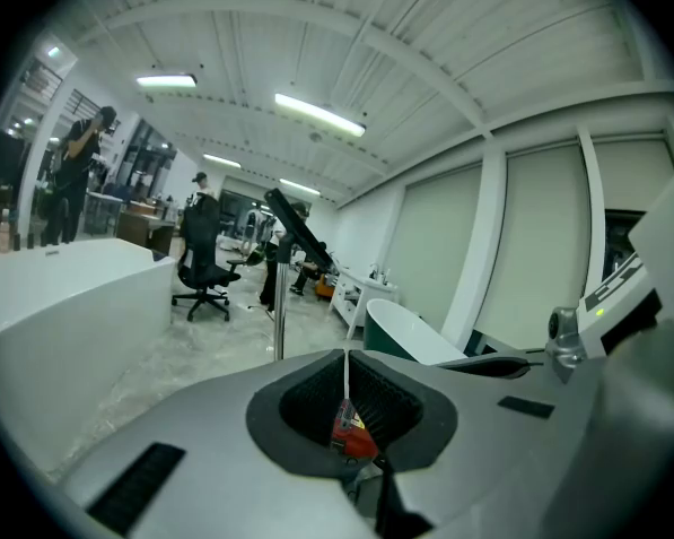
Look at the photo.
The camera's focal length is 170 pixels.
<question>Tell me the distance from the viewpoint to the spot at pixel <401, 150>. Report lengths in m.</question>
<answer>2.32</answer>
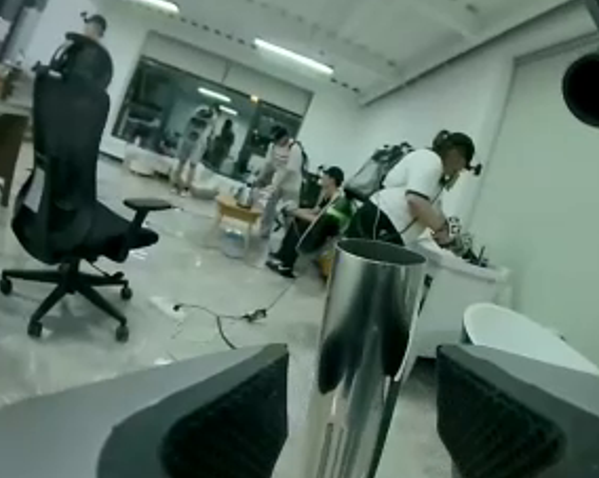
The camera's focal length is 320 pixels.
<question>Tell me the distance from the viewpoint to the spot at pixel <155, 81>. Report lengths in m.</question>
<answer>4.48</answer>
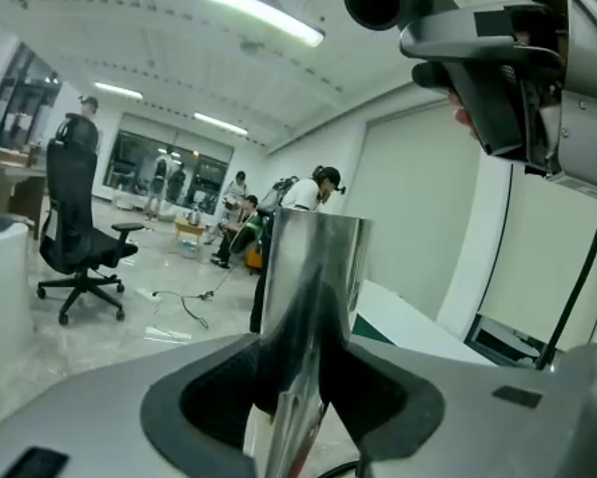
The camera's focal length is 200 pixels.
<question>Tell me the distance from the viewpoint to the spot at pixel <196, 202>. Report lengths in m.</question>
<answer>4.28</answer>
